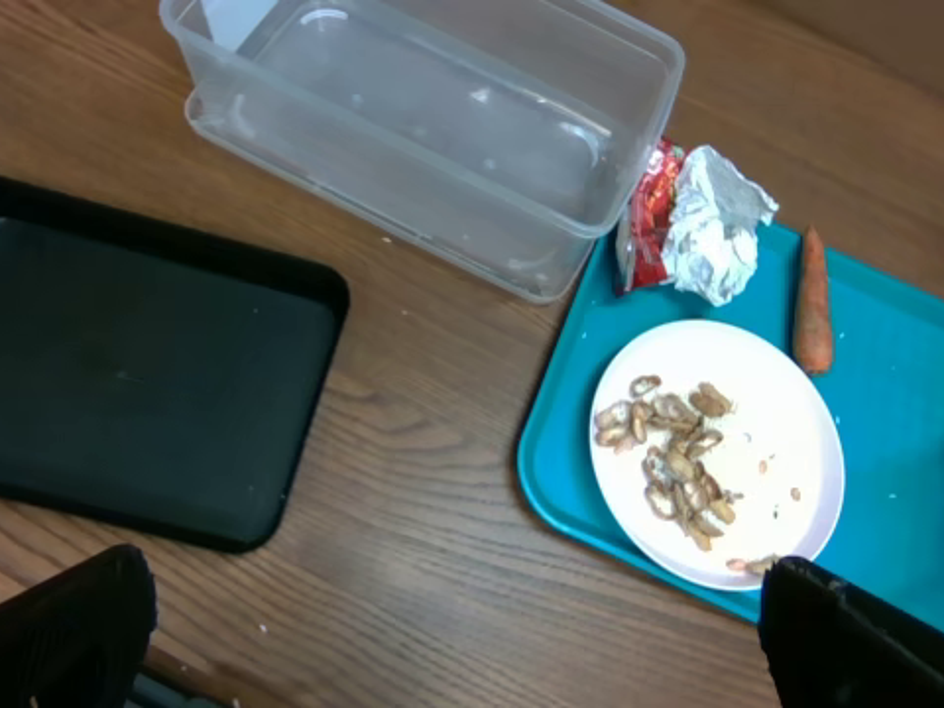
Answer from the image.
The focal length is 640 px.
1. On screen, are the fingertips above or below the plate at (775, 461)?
below
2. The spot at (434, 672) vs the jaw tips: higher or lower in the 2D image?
lower
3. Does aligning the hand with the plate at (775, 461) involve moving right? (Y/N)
Y
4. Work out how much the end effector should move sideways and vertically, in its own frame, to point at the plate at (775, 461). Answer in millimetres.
224 to the right, 193 down
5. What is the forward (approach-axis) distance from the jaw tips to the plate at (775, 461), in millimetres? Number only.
301
